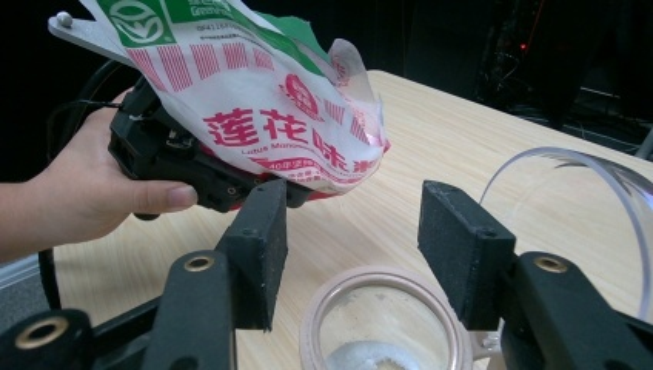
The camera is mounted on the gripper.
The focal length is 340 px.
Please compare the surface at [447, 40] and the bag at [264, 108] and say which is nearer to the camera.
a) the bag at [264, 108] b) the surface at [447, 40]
a
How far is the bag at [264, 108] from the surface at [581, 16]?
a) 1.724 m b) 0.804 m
a
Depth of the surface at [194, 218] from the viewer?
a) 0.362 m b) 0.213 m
a
